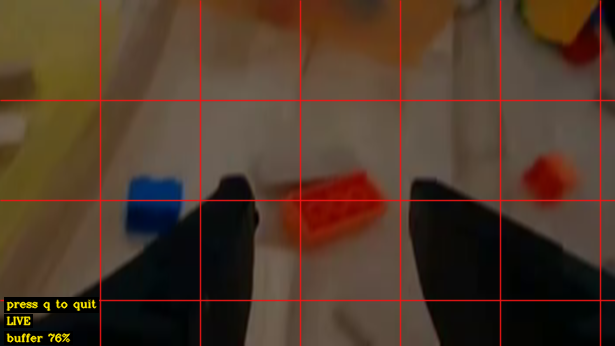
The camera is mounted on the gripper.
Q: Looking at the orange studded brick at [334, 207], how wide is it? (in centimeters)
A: Around 3.9 centimetres.
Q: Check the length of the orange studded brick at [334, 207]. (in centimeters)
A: Around 7.2 centimetres.
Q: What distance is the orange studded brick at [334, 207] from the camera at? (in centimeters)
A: Around 38.0 centimetres.
